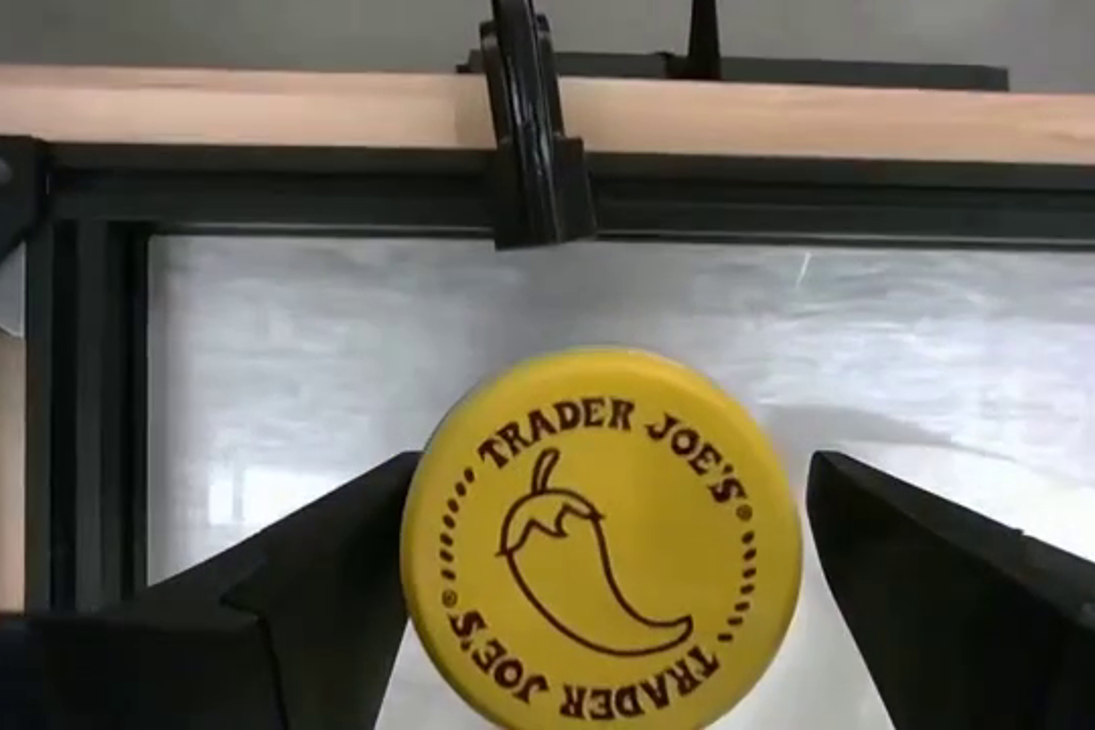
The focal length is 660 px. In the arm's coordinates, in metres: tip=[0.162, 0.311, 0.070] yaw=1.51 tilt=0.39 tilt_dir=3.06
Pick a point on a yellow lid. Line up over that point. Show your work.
Yellow lid: at (599, 548)
Spot straight below the gripper: (627, 485)
Error right in the image ≈ -0.007 m
Error up in the image ≈ -0.003 m
Image right, in the arm's axes = (cos(yaw), sin(yaw)) = (cos(1.51), sin(1.51)) = (0.061, 0.998)
Image up, in the arm's axes = (-sin(yaw), cos(yaw)) = (-0.998, 0.061)
Move = error right * image right + error up * image up = -0.007 * (0.061, 0.998) + (-0.003) * (-0.998, 0.061) = (0.003, -0.007) m
Target = tip + move = (0.162, 0.311) + (0.003, -0.007) = (0.165, 0.304) m
Distance to move = sqrt(0.003^2 + (-0.007)^2) = 0.008 m
Lined up before moving (within 0.02 m)? 0.008 < 0.02, so yes
